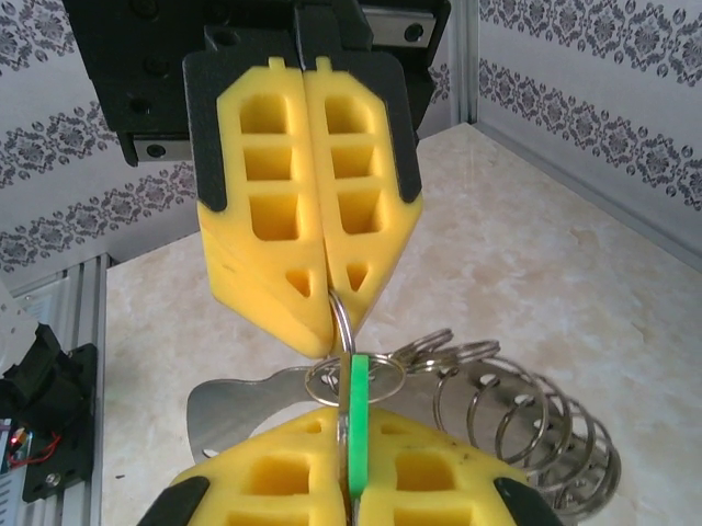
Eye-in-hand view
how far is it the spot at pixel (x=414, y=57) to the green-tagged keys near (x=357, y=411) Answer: Around 13.0 cm, point to point.
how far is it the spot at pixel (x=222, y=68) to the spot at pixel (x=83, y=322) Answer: Around 67.5 cm, point to point.
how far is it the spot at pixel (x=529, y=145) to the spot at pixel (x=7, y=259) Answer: Around 89.6 cm, point to point.
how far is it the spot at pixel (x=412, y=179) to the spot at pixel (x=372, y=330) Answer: Around 43.9 cm, point to point.
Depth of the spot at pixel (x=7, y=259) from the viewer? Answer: 69.9 cm.
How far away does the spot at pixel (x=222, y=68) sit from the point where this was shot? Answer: The depth is 9.8 cm.
